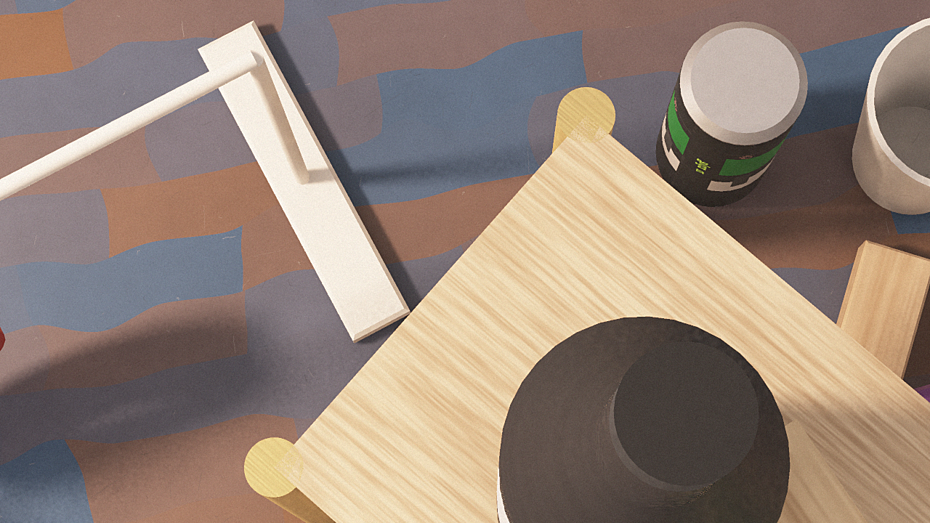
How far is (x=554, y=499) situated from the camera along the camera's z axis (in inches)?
20.19

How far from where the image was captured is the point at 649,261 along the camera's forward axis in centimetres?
73.8

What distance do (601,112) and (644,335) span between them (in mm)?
232

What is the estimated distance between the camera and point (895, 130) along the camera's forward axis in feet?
3.219

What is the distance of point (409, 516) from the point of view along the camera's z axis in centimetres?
72.2

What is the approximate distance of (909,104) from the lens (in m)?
0.980

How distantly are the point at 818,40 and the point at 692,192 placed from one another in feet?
0.349

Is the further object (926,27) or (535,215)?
(926,27)

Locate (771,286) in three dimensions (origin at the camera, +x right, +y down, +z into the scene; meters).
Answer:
(0.109, 0.009, 0.735)

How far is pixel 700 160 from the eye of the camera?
0.898 meters

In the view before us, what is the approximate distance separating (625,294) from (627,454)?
313mm

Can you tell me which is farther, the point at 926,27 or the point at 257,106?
the point at 257,106

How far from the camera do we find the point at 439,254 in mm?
977

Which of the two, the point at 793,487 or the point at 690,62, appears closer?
the point at 793,487

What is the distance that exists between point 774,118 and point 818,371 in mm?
154

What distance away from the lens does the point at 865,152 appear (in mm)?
921

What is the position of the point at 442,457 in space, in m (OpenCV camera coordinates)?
(-0.008, 0.069, 0.726)
